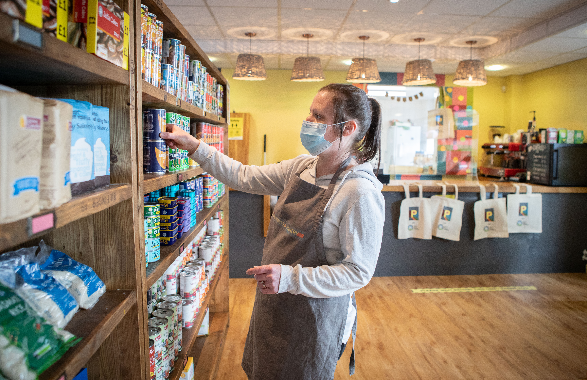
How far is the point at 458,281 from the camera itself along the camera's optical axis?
3.93 metres

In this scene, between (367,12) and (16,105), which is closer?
(16,105)

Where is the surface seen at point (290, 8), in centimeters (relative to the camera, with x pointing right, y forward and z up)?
(-3, 404, 200)

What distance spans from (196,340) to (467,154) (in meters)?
5.86

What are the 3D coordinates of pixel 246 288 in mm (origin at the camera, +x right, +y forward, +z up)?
(-476, 3695, -991)

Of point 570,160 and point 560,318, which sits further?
point 570,160

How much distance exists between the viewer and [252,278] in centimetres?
395

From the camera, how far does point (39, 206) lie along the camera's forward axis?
622 millimetres

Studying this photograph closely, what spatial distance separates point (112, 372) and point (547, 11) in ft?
16.5

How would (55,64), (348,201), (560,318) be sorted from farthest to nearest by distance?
(560,318), (348,201), (55,64)

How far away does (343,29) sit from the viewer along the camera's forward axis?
4.79 metres

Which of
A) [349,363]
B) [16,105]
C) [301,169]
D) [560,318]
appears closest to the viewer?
[16,105]

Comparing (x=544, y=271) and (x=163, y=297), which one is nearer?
(x=163, y=297)

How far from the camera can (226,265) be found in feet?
9.64

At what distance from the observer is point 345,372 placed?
7.80 feet

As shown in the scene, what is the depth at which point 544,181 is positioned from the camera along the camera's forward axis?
169 inches

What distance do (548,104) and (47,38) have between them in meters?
6.93

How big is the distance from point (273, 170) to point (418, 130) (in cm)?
539

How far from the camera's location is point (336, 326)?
1.40 m

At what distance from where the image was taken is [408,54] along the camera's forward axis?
5.65 meters

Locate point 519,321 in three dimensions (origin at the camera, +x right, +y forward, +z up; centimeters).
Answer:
(187, 304, -109)

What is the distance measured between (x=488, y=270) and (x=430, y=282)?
796mm

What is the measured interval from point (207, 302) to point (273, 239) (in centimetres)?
82
